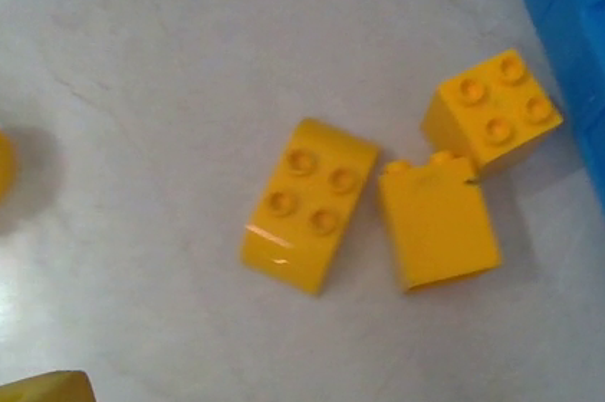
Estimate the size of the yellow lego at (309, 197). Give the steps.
True size ≈ 5.9 cm
Opposite edges: (275, 278), (338, 130)
Size in pixels = sqrt((338 - 275)^2 + (278 - 130)^2) = 161 px
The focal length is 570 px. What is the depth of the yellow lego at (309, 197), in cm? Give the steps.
Depth = focal length * true size / size in pixels = 570 * 5.9 / 161 = 20.9 cm
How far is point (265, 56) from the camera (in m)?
0.235
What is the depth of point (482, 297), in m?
0.210
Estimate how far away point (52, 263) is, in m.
0.211
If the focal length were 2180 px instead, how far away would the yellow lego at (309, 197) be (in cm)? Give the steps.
Depth = focal length * true size / size in pixels = 2180 * 5.9 / 161 = 79.9 cm
